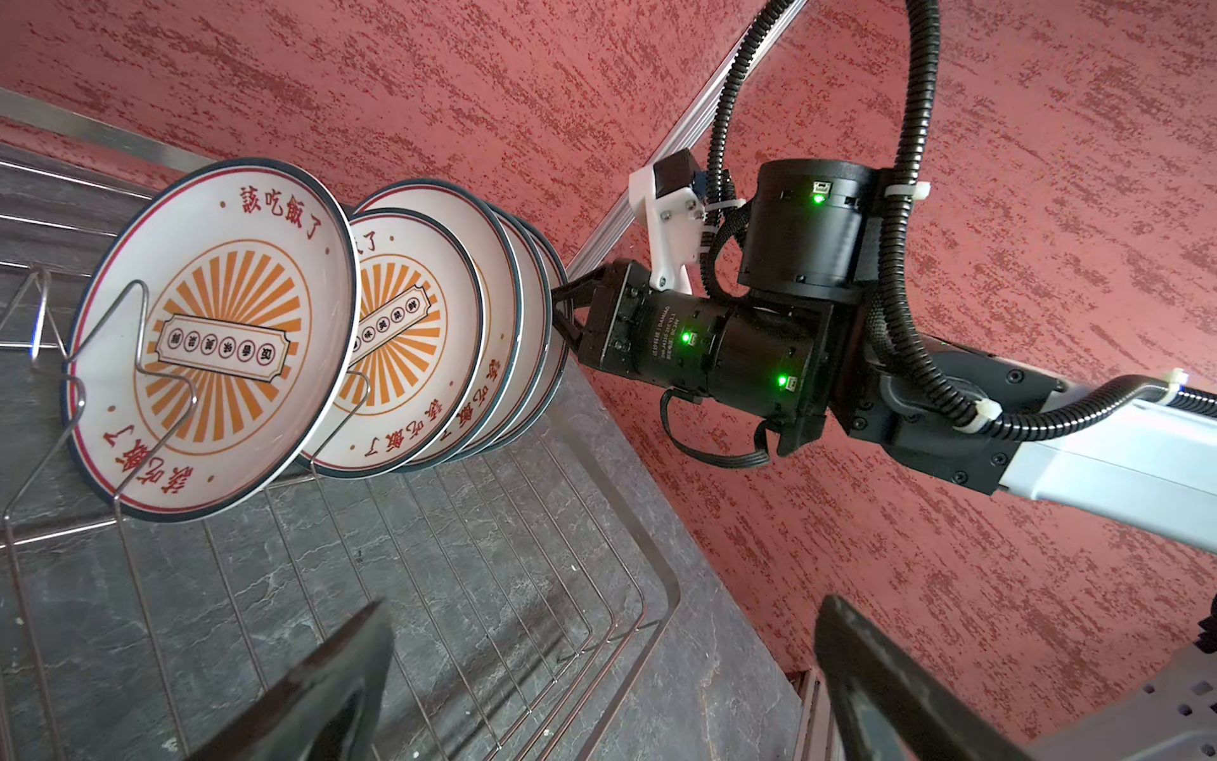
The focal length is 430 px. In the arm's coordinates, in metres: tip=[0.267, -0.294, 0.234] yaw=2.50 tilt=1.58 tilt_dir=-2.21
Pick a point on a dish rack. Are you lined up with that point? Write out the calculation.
Dish rack: pixel (463, 537)
Spot straight below the gripper: below the picture
Gap right in the picture ≈ 0.034 m
Gap up in the picture ≈ 0.212 m
Picture right, in the arm's axes = (cos(yaw), sin(yaw)) = (cos(2.50), sin(2.50)) = (-0.801, 0.598)
Picture up, in the arm's axes = (-sin(yaw), cos(yaw)) = (-0.598, -0.801)
Move = gap right × picture right + gap up × picture up = 0.034 × (-0.801, 0.598) + 0.212 × (-0.598, -0.801) = (-0.154, -0.149) m
Goal = tip + move = (0.267, -0.294) + (-0.154, -0.149) = (0.113, -0.443) m
Distance to move = √((-0.154)² + (-0.149)²) = 0.214 m
Lined up (within 0.02 m)? 0.214 ≥ 0.02, so no
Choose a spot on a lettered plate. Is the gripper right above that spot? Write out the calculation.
Lettered plate: pixel (445, 201)
Spot straight below the gripper: below the picture
Gap right in the picture ≈ -0.121 m
Gap up in the picture ≈ 0.268 m
Picture right, in the arm's axes = (cos(yaw), sin(yaw)) = (cos(2.50), sin(2.50)) = (-0.801, 0.598)
Picture up, in the arm's axes = (-sin(yaw), cos(yaw)) = (-0.598, -0.801)
Move = gap right × picture right + gap up × picture up = -0.121 × (-0.801, 0.598) + 0.268 × (-0.598, -0.801) = (-0.063, -0.287) m
Goal = tip + move = (0.267, -0.294) + (-0.063, -0.287) = (0.204, -0.581) m
Distance to move = √((-0.063)² + (-0.287)²) = 0.294 m
Lined up (within 0.02 m)? 0.294 ≥ 0.02, so no
